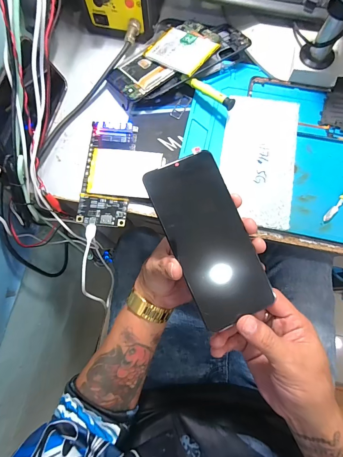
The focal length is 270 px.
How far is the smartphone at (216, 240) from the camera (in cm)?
25.9
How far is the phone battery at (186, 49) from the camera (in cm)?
38.0
